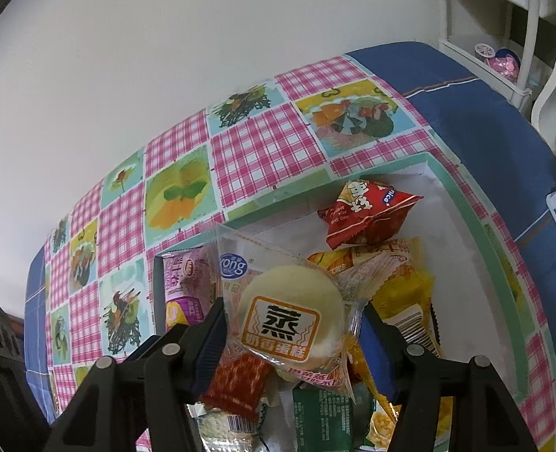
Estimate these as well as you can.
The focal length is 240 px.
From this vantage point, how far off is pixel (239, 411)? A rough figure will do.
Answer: 13 cm.
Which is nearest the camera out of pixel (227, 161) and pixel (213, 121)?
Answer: Pixel (227, 161).
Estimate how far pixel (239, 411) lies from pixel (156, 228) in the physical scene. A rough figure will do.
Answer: 24 cm.
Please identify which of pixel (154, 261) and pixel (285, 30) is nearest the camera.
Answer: Pixel (154, 261).
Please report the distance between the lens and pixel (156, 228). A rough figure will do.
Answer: 29 cm.
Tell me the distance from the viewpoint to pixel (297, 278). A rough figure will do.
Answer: 10 cm.
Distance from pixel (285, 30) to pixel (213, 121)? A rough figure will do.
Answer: 19 cm.
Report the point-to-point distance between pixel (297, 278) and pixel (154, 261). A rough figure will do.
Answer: 19 cm.
